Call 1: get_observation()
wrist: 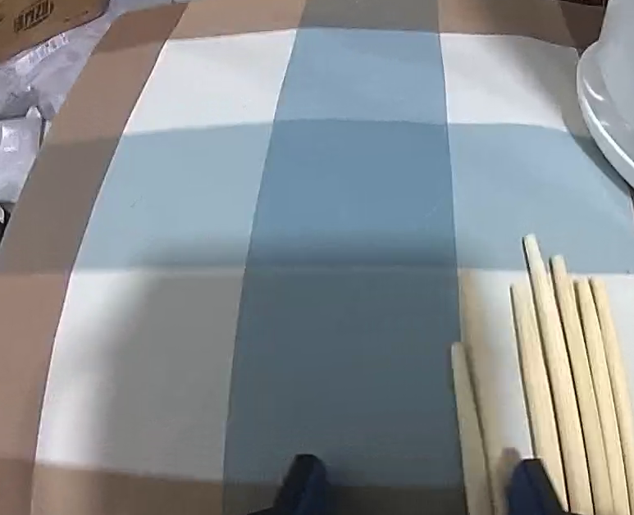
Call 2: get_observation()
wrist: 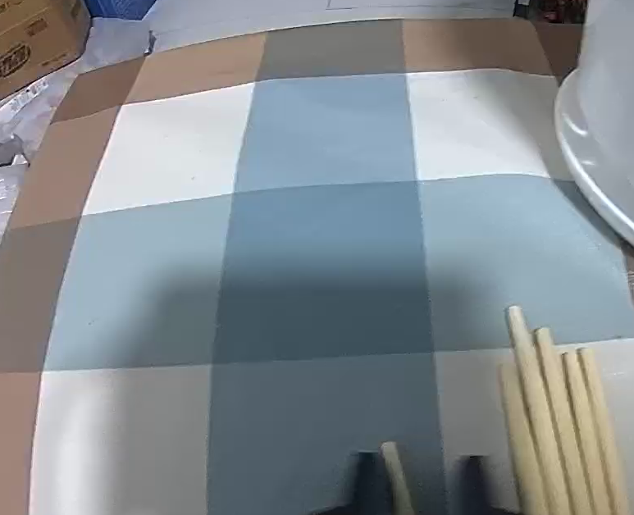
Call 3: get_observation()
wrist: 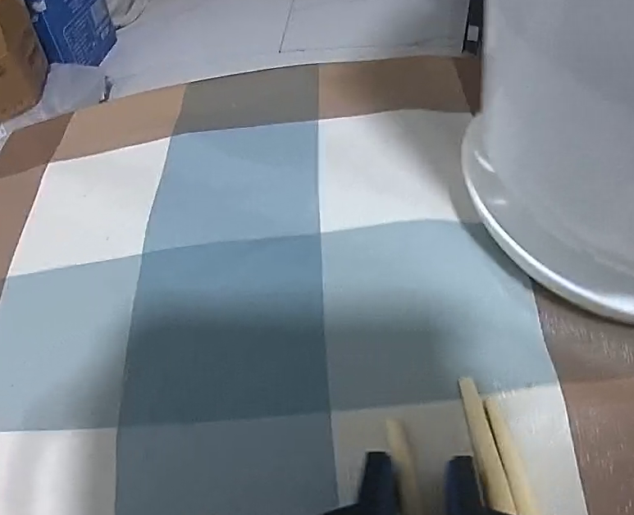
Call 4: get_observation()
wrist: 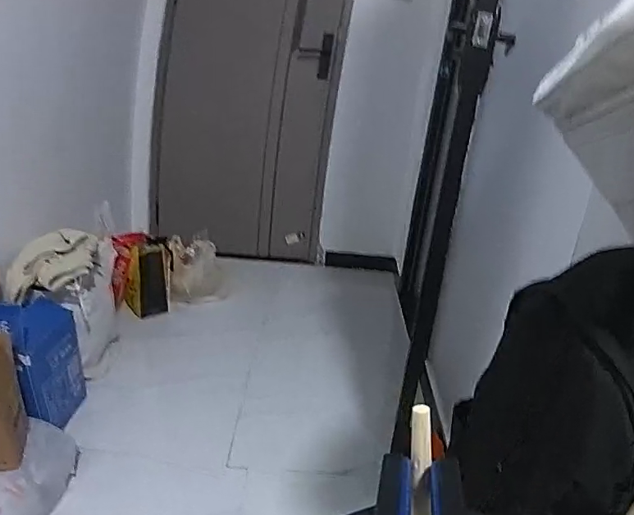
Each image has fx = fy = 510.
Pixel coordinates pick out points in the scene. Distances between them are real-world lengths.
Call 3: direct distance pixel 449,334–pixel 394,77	13 cm
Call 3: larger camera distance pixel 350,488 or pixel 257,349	pixel 257,349
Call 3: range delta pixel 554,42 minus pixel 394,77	-13 cm
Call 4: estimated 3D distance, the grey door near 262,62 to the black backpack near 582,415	217 cm
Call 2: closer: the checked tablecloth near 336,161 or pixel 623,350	pixel 623,350
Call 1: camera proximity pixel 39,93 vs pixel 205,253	pixel 205,253
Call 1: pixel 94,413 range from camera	14 cm
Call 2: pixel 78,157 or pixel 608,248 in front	pixel 608,248
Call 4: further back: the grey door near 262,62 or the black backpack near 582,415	the grey door
